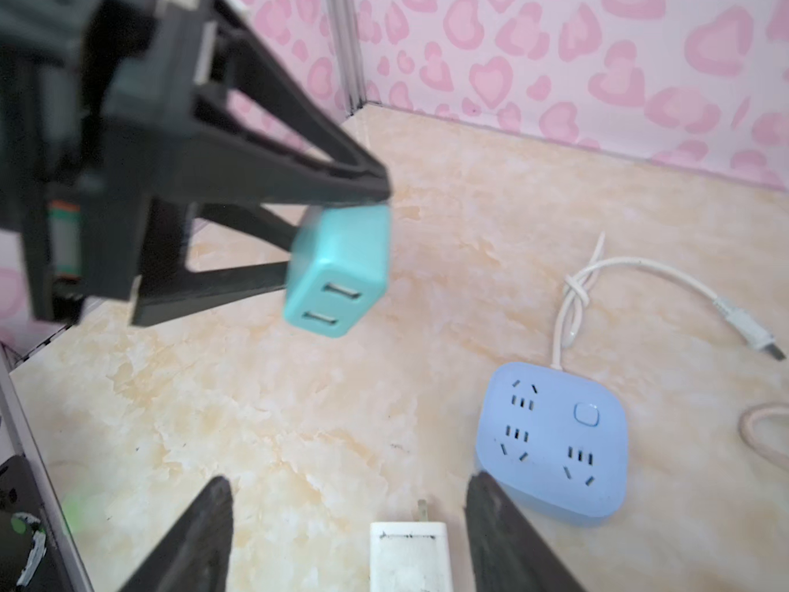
[request] What is the Euclidean distance from the gripper fingertips to the teal plug? Round it.
[reply] 6 cm
